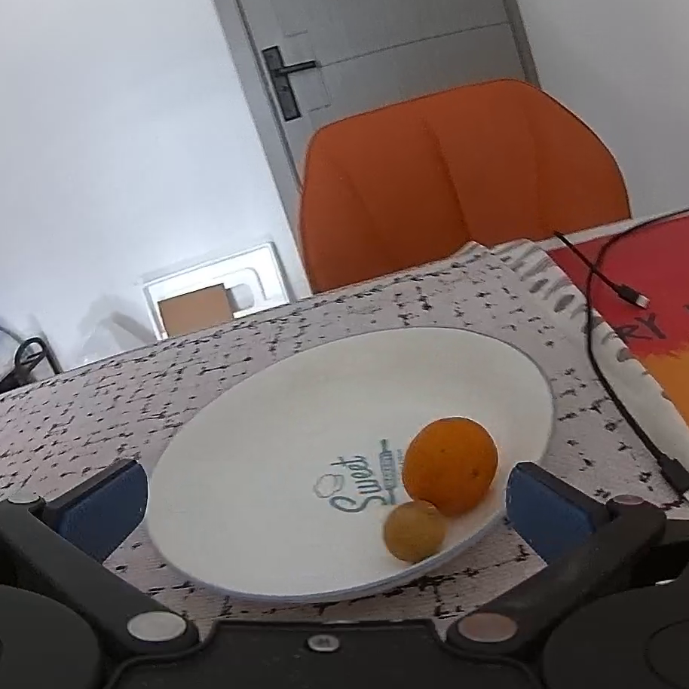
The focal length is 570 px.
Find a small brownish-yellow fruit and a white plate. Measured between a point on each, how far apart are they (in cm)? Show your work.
Small brownish-yellow fruit: pixel (414, 528), depth ≈ 21.2 cm
White plate: pixel (271, 494), depth ≈ 29.5 cm
Offset in the image plane ≈ 6.5 cm
Depth offset = 29.5 − 21.2 = 8.3 cm
Total distance = √(offset in the image plane² + depth offset²) = √(6.5² + 8.3²) = 10.5 cm
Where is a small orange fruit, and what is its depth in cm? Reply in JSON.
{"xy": [451, 460], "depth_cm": 22.8}
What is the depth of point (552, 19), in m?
1.280
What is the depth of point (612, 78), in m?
1.107
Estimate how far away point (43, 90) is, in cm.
160.8
